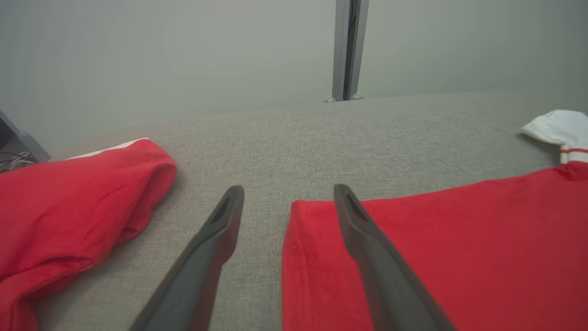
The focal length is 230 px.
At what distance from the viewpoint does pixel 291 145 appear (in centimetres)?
24.9

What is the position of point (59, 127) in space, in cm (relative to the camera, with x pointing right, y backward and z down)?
(-70.4, -64.7, -14.4)

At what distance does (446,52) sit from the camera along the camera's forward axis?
542mm

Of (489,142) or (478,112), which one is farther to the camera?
(478,112)

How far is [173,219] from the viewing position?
0.605ft

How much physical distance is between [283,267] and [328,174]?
0.309 feet

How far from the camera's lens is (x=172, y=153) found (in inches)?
10.36

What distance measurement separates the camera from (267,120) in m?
0.313

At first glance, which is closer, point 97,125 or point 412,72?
point 412,72

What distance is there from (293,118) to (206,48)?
366mm

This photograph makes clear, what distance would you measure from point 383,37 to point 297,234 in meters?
0.557

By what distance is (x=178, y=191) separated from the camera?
0.687 feet

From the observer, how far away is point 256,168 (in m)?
0.222

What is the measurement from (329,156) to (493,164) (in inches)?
5.80

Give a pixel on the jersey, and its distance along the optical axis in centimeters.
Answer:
(460, 239), 14.7 centimeters

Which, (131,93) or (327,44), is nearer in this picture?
(327,44)

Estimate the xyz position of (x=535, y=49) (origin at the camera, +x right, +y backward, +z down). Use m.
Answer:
(0.611, -0.528, -0.317)

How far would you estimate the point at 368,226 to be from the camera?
7.9 cm
